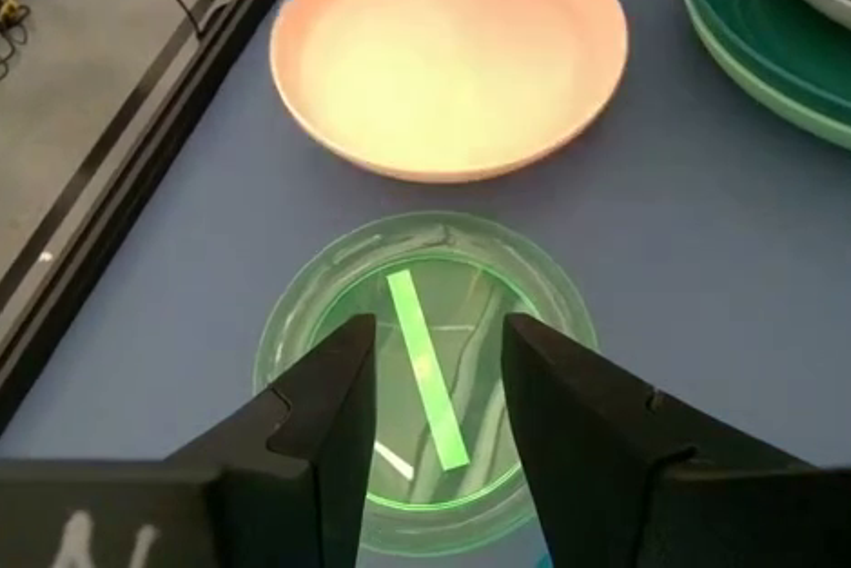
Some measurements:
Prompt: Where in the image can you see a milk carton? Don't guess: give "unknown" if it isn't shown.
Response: unknown

